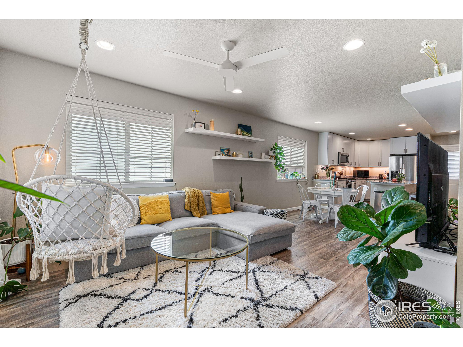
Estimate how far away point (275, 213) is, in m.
3.812
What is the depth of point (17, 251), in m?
2.285
